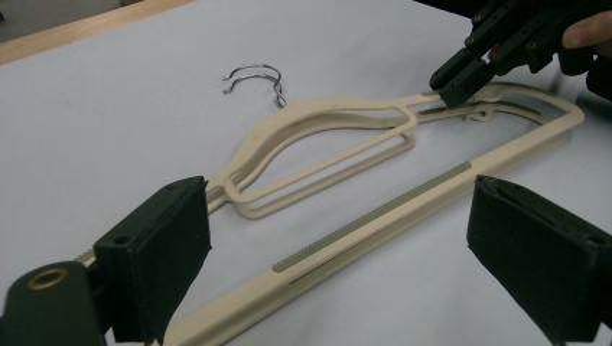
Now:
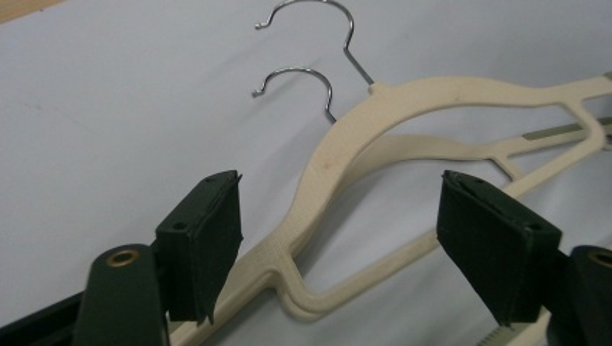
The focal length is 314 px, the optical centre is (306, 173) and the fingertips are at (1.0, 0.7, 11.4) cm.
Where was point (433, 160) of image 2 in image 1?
[350, 128]
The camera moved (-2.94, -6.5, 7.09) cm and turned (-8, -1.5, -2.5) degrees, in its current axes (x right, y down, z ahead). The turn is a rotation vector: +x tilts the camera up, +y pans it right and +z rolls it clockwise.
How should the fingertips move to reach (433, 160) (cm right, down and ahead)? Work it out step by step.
Match in image 1: (350, 128)
Lens distortion: small
Corrected for the turn = (350, 128) rotated by (8, 1.5, 2.5) degrees = (363, 84)
Parallax in y = 84 - 160 = -76 px
Pixels from centre = 84 - 173 = -89 px
Depth = (focal length * move down - pixels from centre * move ahead) / parallax = (314 * (-6.5) - (-89) * 7.09) / (-76) = (-2041 - (-631.01)) / (-76) = -1409.99 / (-76) = 18.6 cm
Right of the camera = (x - centre x) * depth / focal length = (433 - 306) * 18.6 / 314 = 7.5 cm
Down from the camera = (y - centre y) * depth / focal length = (160 - 173) * 18.6 / 314 = -0.8 cm
From the fingertips = (right, down, depth) - fingertips = (7.5, -0.8, 18.6) - (1.0, 0.7, 11.4) = (6.5, -1.5, 7.2) cm
Between the fingers? no
